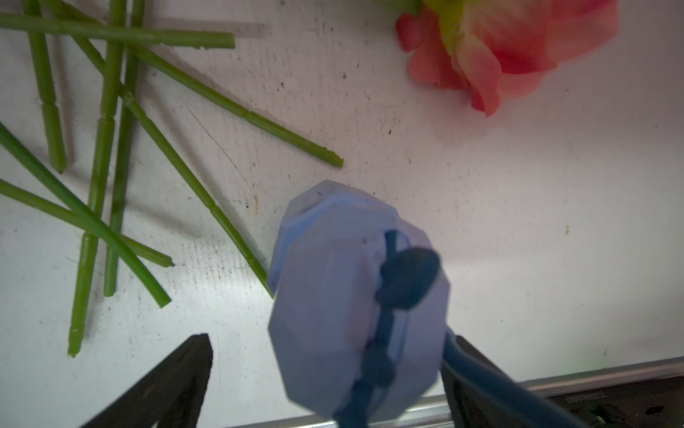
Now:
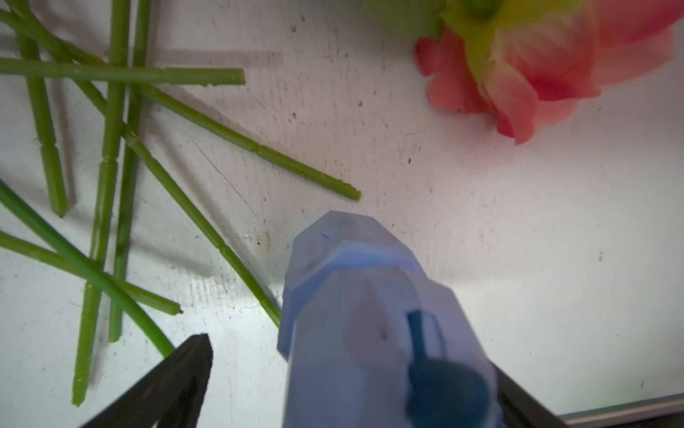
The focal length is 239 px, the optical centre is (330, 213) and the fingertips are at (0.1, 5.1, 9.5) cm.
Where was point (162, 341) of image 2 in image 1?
[156, 289]
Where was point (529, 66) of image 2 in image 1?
[494, 38]
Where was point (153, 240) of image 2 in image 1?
[147, 200]
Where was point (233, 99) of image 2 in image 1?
[225, 67]
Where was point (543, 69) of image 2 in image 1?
[505, 41]
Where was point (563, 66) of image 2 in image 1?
[522, 39]
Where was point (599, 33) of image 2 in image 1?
[551, 6]
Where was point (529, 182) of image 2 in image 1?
[500, 156]
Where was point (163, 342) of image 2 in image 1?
[158, 290]
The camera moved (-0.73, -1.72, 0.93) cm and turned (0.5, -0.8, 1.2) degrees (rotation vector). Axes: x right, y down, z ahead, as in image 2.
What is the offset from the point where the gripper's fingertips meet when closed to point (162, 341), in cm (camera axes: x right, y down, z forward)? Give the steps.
In image 1: (156, 289)
Lens distortion: small
Without the rotation = (156, 289) rotated by (-0.5, 0.8, -1.2) degrees = (162, 294)
Parallax in y = 294 - 341 = -47 px
Pixels from centre = 294 - 213 = 81 px
Depth = (focal length * move down - pixels from centre * move ahead) / parallax = (239 * (-1.72) - 81 * 0.93) / (-47) = (-411.08 - 75.33) / (-47) = -486.41 / (-47) = 10.3 cm
Right of the camera ≈ -7.2 cm
Down from the camera ≈ 5.1 cm
Offset = (right, down, depth) - fingertips = (-7.2, 5.1, 10.3) - (0.1, 5.1, 9.5) = (-7.3, 0.0, 0.8) cm
Would closing now pinch that exact spot? no
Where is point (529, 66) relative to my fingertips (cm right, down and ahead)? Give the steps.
In image 1: (494, 38)
Lens distortion: small
Without the rotation = (494, 38) rotated by (-0.5, 0.8, -1.2) degrees = (494, 36)
Parallax in x = 494 - 529 = -35 px
Pixels from centre = 494 - 330 = 164 px
Depth = (focal length * move right - pixels from centre * move ahead) / parallax = (239 * (-0.73) - 164 * 0.93) / (-35) = (-174.47 - 152.52) / (-35) = -326.99 / (-35) = 9.3 cm
Right of the camera ≈ 7.8 cm
Down from the camera ≈ -5.4 cm
Offset = (right, down, depth) - fingertips = (7.8, -5.4, 9.3) - (0.1, 5.1, 9.5) = (7.7, -10.5, -0.2) cm
Would closing now pinch that exact spot? no
